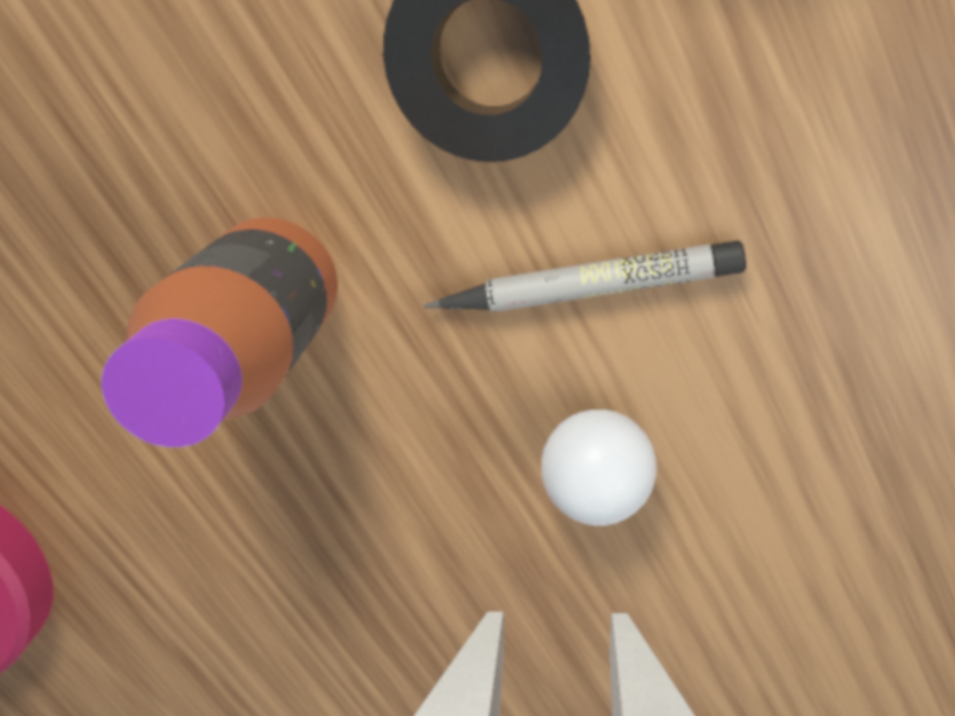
<question>Is the ball at (598, 466) left or right of the gripper, and by how much? No need to be exact.</question>
<answer>right by 12 millimetres</answer>
<question>How far from the tips of my gripper is the bottle at (220, 332)? No need to be exact.</question>
<answer>135 millimetres</answer>
<question>The pen at (601, 277) is the target. How far do I shift sideways and vertically to align? No need to be exact.</question>
<answer>right by 13 millimetres / up by 4 millimetres</answer>
<question>How far is the surface at (757, 32) in front of your fingers, counting only the gripper's forward direction? No need to be exact.</question>
<answer>177 millimetres</answer>
<question>Gripper aimed at the roll of tape at (465, 116), within 50 millimetres? Return a boolean.</question>
<answer>false</answer>
<question>I need to point straight at the surface at (146, 156). How much left/right, how much up/down? No need to be exact.</question>
<answer>left by 134 millimetres / up by 41 millimetres</answer>
<question>Tell me the along-axis distance from the gripper's tips to the pen at (601, 277). No need to be exact.</question>
<answer>167 millimetres</answer>
